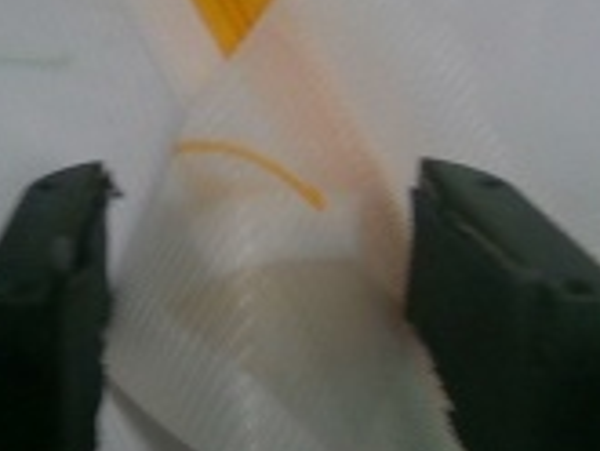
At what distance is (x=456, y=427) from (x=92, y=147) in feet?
0.207

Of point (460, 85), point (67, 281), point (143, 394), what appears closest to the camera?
point (67, 281)

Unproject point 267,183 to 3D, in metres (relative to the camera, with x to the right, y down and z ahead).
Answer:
(-0.005, -0.006, 0.115)

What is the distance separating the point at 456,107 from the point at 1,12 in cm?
7.2

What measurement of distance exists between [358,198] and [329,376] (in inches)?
1.02

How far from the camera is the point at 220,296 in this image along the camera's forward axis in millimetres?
107

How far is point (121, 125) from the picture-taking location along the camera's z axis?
115 mm

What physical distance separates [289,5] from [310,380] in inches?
2.28

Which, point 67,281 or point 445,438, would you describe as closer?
point 67,281

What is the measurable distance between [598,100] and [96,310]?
0.086 meters

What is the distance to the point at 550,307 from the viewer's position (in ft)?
0.233

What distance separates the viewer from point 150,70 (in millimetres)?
118

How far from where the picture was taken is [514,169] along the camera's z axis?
0.400ft

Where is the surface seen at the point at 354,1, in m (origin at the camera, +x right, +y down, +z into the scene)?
(0.008, -0.036, 0.126)

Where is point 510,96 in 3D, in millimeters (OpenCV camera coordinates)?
(32, -20, 126)

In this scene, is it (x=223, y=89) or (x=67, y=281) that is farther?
(x=223, y=89)

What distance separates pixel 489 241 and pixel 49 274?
42 millimetres

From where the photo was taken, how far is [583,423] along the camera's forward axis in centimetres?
7.4

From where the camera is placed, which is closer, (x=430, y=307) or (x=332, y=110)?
(x=430, y=307)

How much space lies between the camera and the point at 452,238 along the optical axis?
8.3cm

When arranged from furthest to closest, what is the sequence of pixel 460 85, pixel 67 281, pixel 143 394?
pixel 460 85 → pixel 143 394 → pixel 67 281

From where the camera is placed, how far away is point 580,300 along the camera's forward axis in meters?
0.070

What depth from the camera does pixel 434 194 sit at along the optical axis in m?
0.090
